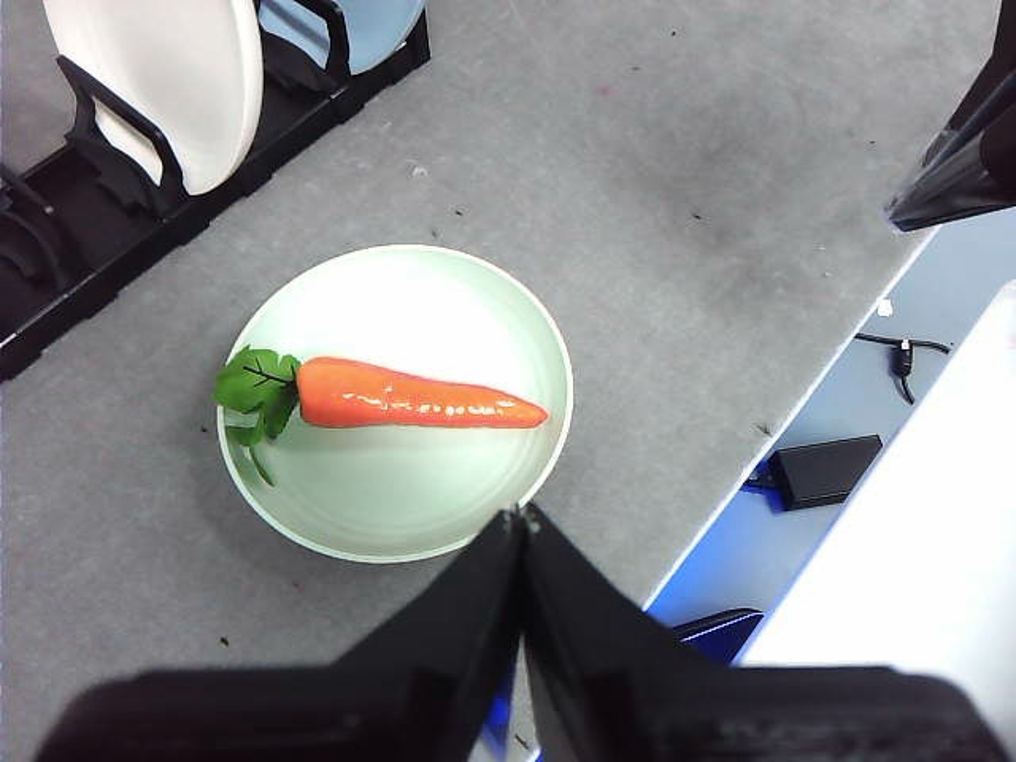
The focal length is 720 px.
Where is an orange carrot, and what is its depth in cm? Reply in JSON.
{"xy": [343, 392], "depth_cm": 40.1}
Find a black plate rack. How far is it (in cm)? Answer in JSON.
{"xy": [86, 221], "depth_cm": 48.3}
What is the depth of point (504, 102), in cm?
53.8
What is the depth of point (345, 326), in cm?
44.9
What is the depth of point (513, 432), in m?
0.42
